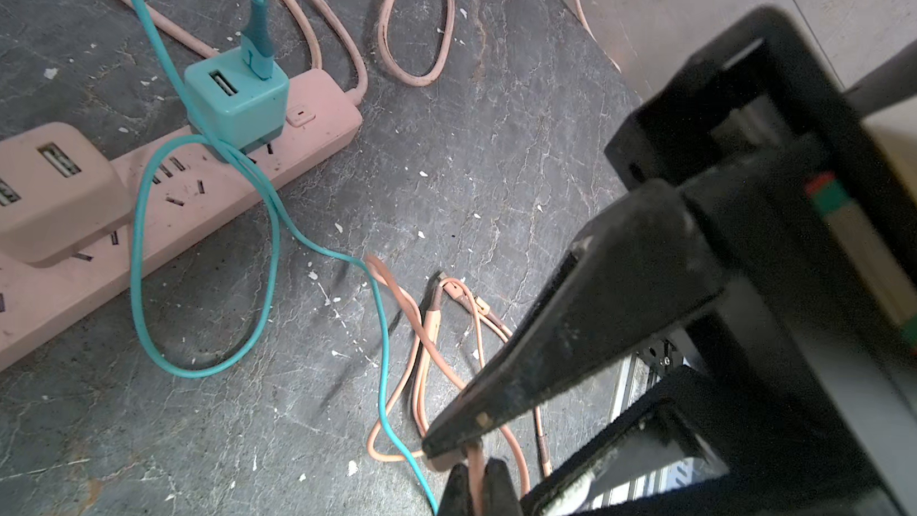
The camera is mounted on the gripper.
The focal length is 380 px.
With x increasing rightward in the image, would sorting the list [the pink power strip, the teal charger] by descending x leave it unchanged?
no
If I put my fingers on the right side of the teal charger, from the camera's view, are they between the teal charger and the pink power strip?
no
